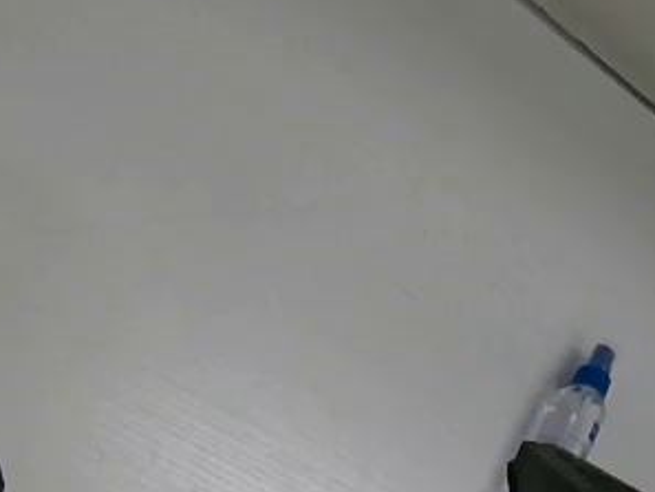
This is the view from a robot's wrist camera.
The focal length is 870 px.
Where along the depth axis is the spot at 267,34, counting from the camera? Approximately 53.2 cm
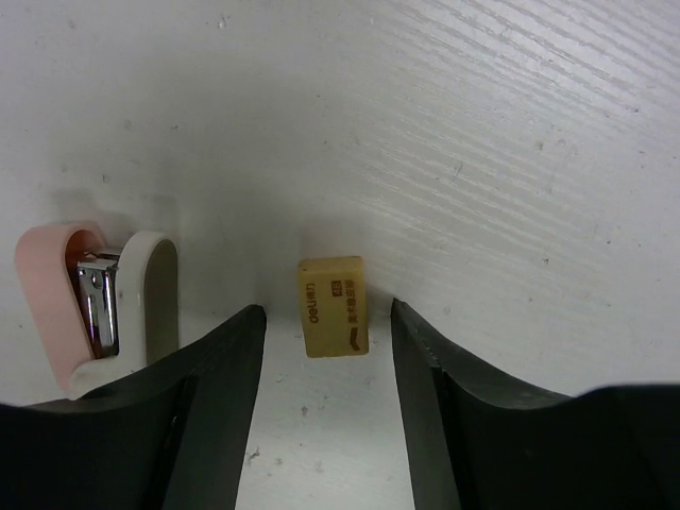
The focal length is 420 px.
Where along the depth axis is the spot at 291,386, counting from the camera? Approximately 16.3 cm
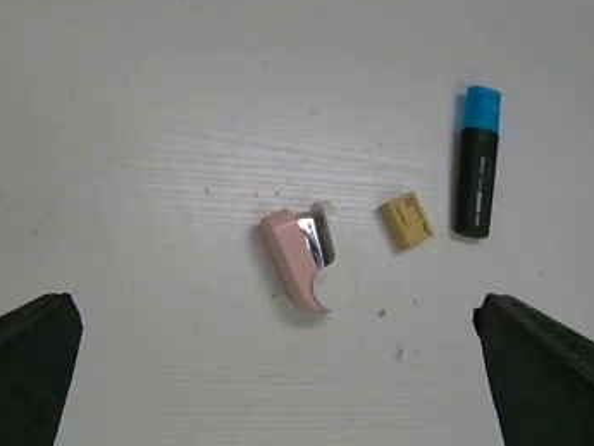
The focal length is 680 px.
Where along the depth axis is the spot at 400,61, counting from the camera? Approximately 46.2 cm
